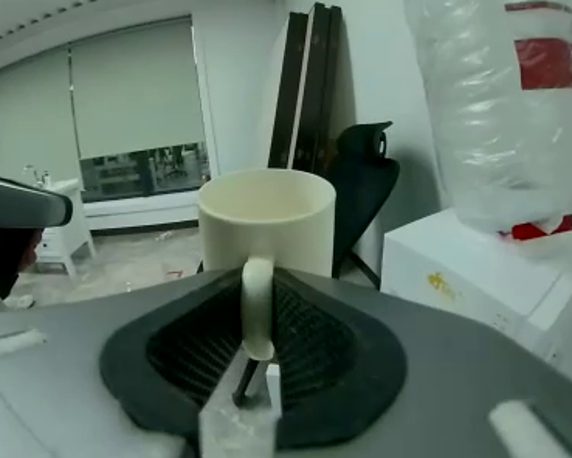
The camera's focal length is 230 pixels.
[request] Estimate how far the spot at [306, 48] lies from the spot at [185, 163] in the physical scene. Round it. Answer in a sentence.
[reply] The estimated distance from the spot at [306, 48] to the spot at [185, 163] is 6 feet.
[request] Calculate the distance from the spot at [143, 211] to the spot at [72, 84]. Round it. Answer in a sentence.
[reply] The distance from the spot at [143, 211] to the spot at [72, 84] is 6 feet.
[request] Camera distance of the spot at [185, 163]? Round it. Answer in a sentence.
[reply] Judging by eye, the spot at [185, 163] is 8 feet from the camera.
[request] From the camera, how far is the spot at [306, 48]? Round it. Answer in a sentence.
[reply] The spot at [306, 48] sits 3 feet from the camera.
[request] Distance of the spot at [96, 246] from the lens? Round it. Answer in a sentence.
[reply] Relative to the camera, the spot at [96, 246] sits at a depth of 7 feet.
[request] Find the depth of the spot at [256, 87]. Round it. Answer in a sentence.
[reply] The spot at [256, 87] lies at roughly 7 feet from the camera.
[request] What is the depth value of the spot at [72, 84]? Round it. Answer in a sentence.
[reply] The z-distance from the camera to the spot at [72, 84] is 5 feet.
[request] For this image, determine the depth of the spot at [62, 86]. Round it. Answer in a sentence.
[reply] The camera sees the spot at [62, 86] at a depth of 5 feet.
